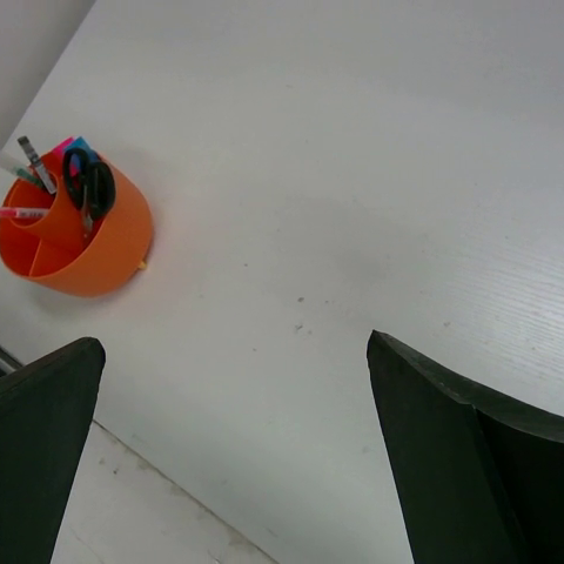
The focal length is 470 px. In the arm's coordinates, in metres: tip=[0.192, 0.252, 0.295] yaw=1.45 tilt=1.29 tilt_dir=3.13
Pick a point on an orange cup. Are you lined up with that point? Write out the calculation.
Orange cup: pixel (78, 241)
Going straight down, the gripper lands at: (367, 424)
Offset right in the picture ≈ -0.256 m
Offset up in the picture ≈ 0.183 m
Picture right, in the arm's axes = (cos(yaw), sin(yaw)) = (cos(1.45), sin(1.45)) = (0.121, 0.993)
Picture up, in the arm's axes = (-sin(yaw), cos(yaw)) = (-0.993, 0.121)
Move = offset right * picture right + offset up * picture up = -0.256 * (0.121, 0.993) + 0.183 * (-0.993, 0.121) = (-0.213, -0.232) m
Target = tip + move = (0.192, 0.252) + (-0.213, -0.232) = (-0.021, 0.020) m
Length of the move = sqrt((-0.213)^2 + (-0.232)^2) = 0.315 m
Lined up (within 0.02 m)? 0.315 >= 0.02, so no
